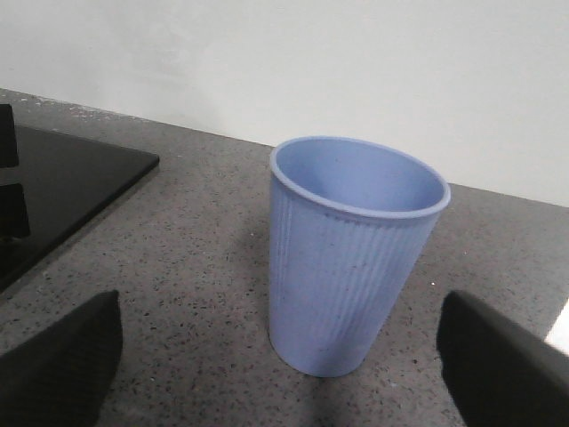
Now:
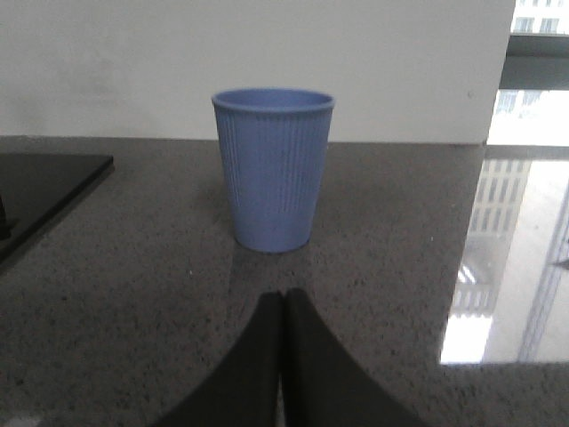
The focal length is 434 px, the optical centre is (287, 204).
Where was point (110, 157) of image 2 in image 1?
[156, 158]
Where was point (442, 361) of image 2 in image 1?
out of view
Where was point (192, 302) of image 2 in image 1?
out of view
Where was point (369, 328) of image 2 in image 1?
out of view
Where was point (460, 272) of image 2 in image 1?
out of view
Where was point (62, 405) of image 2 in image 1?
out of view
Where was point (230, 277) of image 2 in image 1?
[246, 413]
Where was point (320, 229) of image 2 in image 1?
[382, 340]
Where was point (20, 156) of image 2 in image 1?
[60, 138]
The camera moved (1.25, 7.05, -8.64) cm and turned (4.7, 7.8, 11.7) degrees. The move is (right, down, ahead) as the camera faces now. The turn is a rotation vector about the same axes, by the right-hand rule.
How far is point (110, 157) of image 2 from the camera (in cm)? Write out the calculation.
Same point in image 1: (156, 158)
Lens distortion: small
Corrected for the turn = (156, 158) rotated by (-4.7, -7.8, -11.7) degrees = (86, 227)
Parallax in y = 227 - 157 = 70 px
Pixels from centre = 227 - 204 = 23 px
Depth = (focal length * move down - pixels from centre * move ahead) / parallax = (434 * 7.05 - 23 * (-8.64)) / 70 = (3059.7 - (-198.72)) / 70 = 3258.42 / 70 = 46.5 cm
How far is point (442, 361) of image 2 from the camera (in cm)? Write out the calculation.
Same point in image 1: out of view, so can't triangulate
Depth by eye: about 21.6 cm
